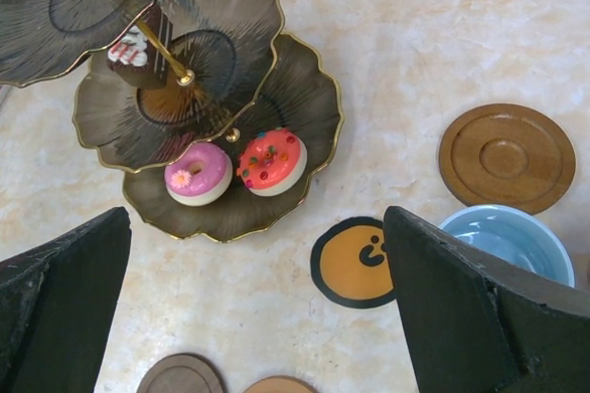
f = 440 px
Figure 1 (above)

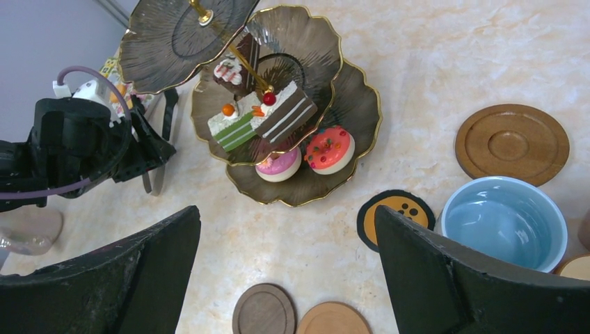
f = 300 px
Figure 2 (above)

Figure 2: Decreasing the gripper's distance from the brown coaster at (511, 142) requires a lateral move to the right.
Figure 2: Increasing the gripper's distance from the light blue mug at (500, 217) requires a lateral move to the left.
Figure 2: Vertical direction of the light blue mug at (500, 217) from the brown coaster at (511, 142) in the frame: down
